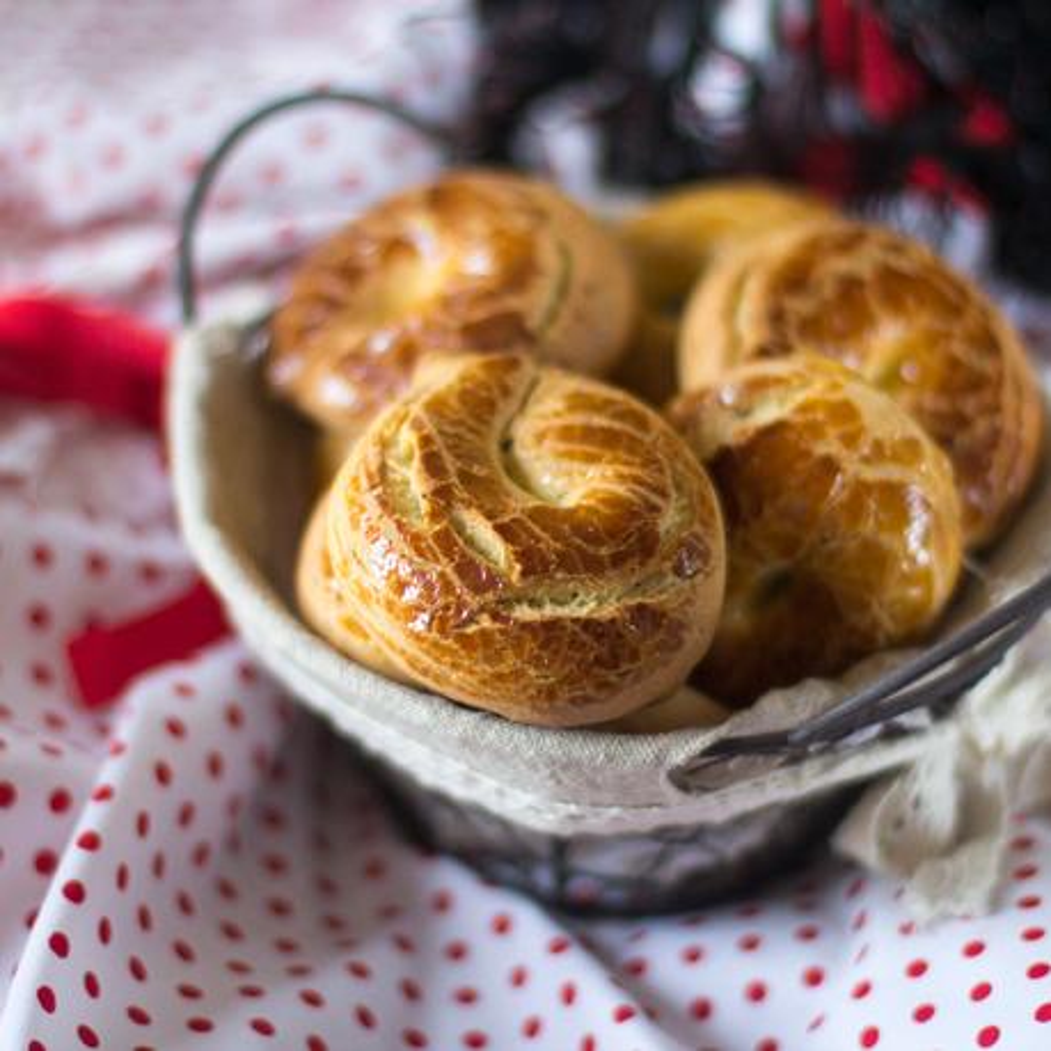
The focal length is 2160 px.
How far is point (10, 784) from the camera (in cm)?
46.3
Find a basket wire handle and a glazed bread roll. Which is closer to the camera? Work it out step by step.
Basket wire handle: at (241, 131), depth ≈ 52.2 cm
Glazed bread roll: at (518, 543), depth ≈ 41.8 cm
Comparison: 41.8 < 52.2
Answer: glazed bread roll
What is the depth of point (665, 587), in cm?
42.2
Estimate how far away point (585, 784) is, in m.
0.426
